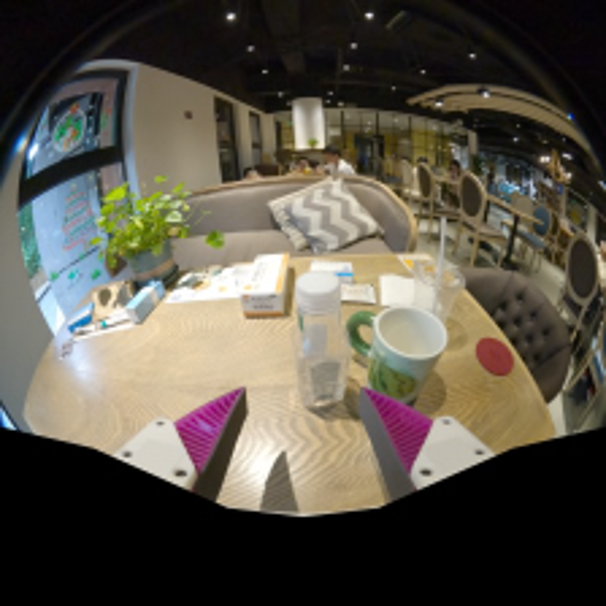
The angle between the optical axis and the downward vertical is 54°.
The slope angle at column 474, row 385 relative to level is 0°.
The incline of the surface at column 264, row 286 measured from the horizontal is 3°.
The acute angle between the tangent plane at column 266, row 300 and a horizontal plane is 84°.
